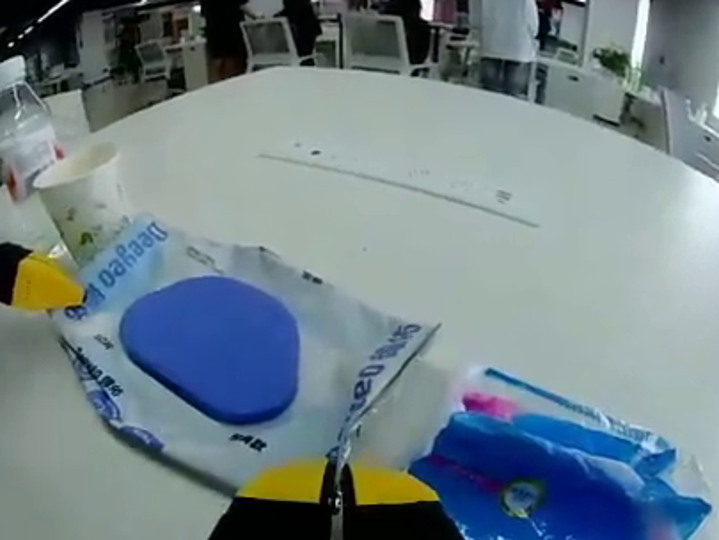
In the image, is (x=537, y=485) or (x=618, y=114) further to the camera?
(x=618, y=114)

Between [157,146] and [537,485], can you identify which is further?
[157,146]

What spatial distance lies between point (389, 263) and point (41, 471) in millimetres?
239

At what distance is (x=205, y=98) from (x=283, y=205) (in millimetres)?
539

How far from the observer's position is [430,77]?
7.671 ft

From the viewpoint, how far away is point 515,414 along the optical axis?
15.4 centimetres

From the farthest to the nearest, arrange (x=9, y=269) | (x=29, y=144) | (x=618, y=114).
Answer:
(x=618, y=114)
(x=29, y=144)
(x=9, y=269)

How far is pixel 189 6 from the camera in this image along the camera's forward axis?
398.5cm

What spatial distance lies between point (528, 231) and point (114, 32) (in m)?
6.360

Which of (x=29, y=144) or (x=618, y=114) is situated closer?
(x=29, y=144)

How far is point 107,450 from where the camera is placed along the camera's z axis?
0.130 metres

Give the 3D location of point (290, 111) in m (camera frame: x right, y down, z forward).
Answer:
(-0.104, -0.250, 0.542)

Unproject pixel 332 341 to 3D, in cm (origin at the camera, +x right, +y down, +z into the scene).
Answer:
(-1.3, 3.5, 18.2)

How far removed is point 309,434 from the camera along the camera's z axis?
0.473ft

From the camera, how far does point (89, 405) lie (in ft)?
0.482

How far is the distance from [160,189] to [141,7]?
237.96 inches

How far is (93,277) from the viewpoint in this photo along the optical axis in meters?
0.190

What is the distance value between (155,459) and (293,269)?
12.8 centimetres

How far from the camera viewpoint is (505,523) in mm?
110

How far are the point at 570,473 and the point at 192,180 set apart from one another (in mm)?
382

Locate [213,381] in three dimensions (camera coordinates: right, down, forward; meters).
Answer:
(-0.066, 0.050, 0.157)

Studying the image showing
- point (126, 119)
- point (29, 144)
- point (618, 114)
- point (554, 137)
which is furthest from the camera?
point (618, 114)

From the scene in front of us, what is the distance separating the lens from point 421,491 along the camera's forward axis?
88 millimetres
